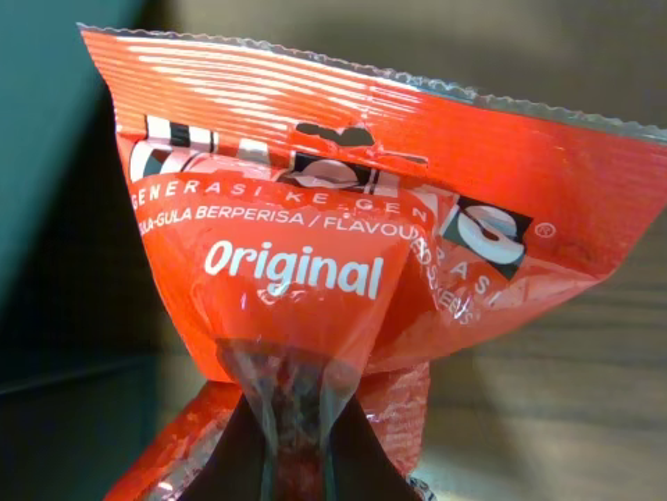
Query: what depth is the spot at pixel (361, 461) at
Spell it out.
Result: six centimetres
Query: Between the spot at pixel (24, 57) and the spot at pixel (86, 274), which is at greater depth?
Result: the spot at pixel (86, 274)
Query: Can you measure the spot at pixel (24, 57) to the spot at pixel (438, 452)? Spell it out.
Result: twenty centimetres
Query: Between the spot at pixel (361, 461) and the spot at pixel (460, 32), how far is it? Spell it out.
Result: fifteen centimetres
Query: the spot at pixel (531, 31) or the spot at pixel (437, 338) nearer to camera
Result: the spot at pixel (437, 338)
Query: Guess how far the spot at pixel (460, 32) is from the lens. Spell it out.
Result: sixteen centimetres
Query: How far off is the spot at pixel (438, 452) from whoever took this picture? Spell it out.
Result: fifteen centimetres
Query: What's the spatial distance between the spot at pixel (437, 338) and the spot at pixel (531, 31)? Spell it out.
Result: eleven centimetres
